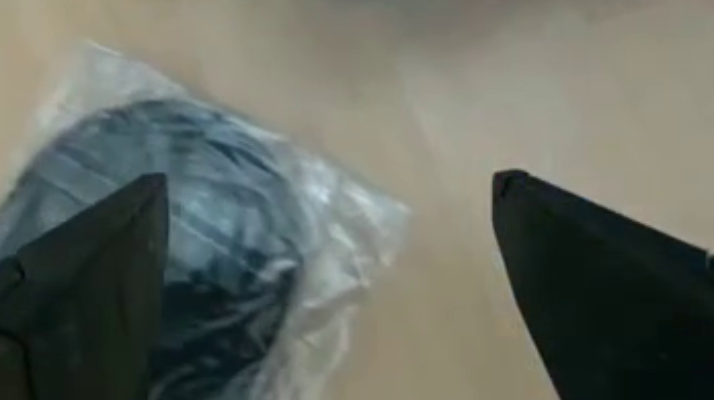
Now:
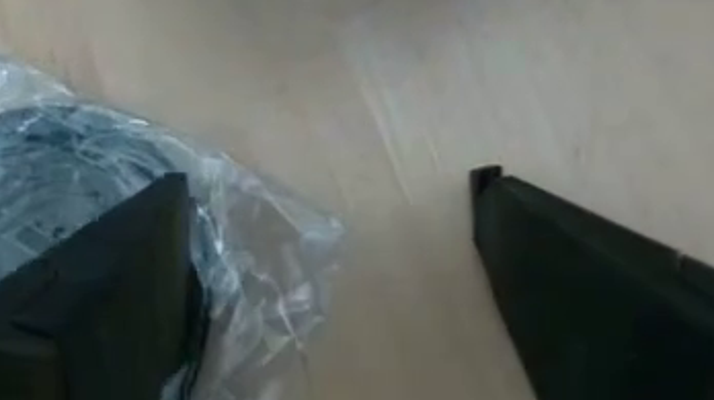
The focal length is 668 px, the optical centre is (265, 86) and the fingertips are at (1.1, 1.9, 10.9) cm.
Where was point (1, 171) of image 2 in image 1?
[134, 148]
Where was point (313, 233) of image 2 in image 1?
[375, 210]
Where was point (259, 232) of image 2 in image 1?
[339, 207]
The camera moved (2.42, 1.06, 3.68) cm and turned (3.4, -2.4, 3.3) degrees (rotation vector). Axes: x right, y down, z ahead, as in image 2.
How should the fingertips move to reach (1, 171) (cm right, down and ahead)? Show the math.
Same point in image 1: (134, 148)
Lens distortion: small
Without the rotation = (134, 148) rotated by (-3.4, 2.4, -3.3) degrees = (167, 194)
Disparity in x = 167 - 1 = 166 px
Pixels from centre = 167 - 265 = -98 px
Depth = (focal length * move right - pixels from centre * move ahead) / disparity = (668 * 2.42 - (-98) * 3.68) / 166 = (1616.56 - (-360.64)) / 166 = 1977.2 / 166 = 11.9 cm
Right of the camera = (x - centre x) * depth / focal length = (1 - 265) * 11.9 / 668 = -4.7 cm
Down from the camera = (y - centre y) * depth / focal length = (171 - 86) * 11.9 / 668 = 1.5 cm
Offset = (right, down, depth) - fingertips = (-4.7, 1.5, 11.9) - (1.1, 1.9, 10.9) = (-5.8, -0.4, 1.0) cm
If I closed now, would that point be between the fingertips? no
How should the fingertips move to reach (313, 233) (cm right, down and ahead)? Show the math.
Same point in image 1: (375, 210)
Lens distortion: small
Without the rotation = (375, 210) rotated by (-3.4, 2.4, -3.3) degrees = (414, 245)
Disparity in x = 414 - 313 = 101 px
Pixels from centre = 414 - 265 = 149 px
Depth = (focal length * move right - pixels from centre * move ahead) / disparity = (668 * 2.42 - 149 * 3.68) / 101 = (1616.56 - 548.32) / 101 = 1068.24 / 101 = 10.6 cm
Right of the camera = (x - centre x) * depth / focal length = (313 - 265) * 10.6 / 668 = 0.8 cm
Down from the camera = (y - centre y) * depth / focal length = (233 - 86) * 10.6 / 668 = 2.3 cm
Offset = (right, down, depth) - fingertips = (0.8, 2.3, 10.6) - (1.1, 1.9, 10.9) = (-0.3, 0.4, -0.3) cm
If I closed now, would that point be between the fingertips? yes
